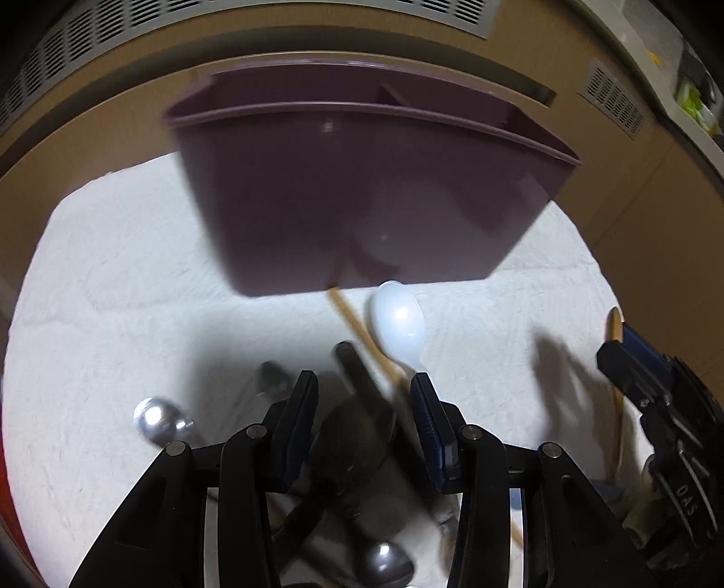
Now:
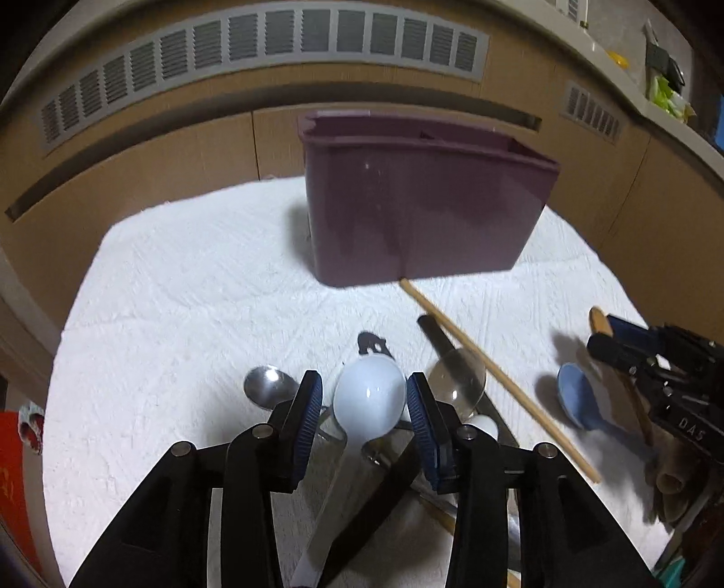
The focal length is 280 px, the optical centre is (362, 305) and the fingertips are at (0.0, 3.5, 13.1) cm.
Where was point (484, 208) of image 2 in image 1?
[464, 199]
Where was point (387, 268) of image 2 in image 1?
[315, 273]
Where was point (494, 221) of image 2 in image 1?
[475, 216]
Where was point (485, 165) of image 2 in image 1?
[471, 143]
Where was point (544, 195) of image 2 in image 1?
[552, 188]
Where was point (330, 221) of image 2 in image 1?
[222, 217]
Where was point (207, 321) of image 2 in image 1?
[113, 331]
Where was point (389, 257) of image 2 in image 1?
[320, 258]
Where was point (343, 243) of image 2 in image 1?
[252, 242]
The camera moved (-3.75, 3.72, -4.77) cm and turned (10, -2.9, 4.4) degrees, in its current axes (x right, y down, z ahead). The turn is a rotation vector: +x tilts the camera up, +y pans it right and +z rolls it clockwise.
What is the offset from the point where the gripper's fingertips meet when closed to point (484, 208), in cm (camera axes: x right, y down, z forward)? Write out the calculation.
Match in image 1: (464, 199)
Lens distortion: too large to triangulate
Depth by eye ≈ 16.4 cm
Right of the camera ≈ 8.0 cm
Down from the camera ≈ -6.4 cm
From the fingertips = (right, down, depth) - fingertips = (8.0, -6.4, 16.4) - (0.0, 3.5, 13.1) = (8.0, -9.9, 3.3) cm
If I closed now, would that point be between the fingertips? no
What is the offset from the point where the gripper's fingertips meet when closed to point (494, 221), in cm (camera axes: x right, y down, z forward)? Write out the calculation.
Match in image 1: (475, 216)
Lens distortion: too large to triangulate
Depth by eye ≈ 17.6 cm
Right of the camera ≈ 9.3 cm
Down from the camera ≈ -5.9 cm
From the fingertips = (right, down, depth) - fingertips = (9.3, -5.9, 17.6) - (0.0, 3.5, 13.1) = (9.3, -9.4, 4.5) cm
If I closed now, would that point be between the fingertips? no
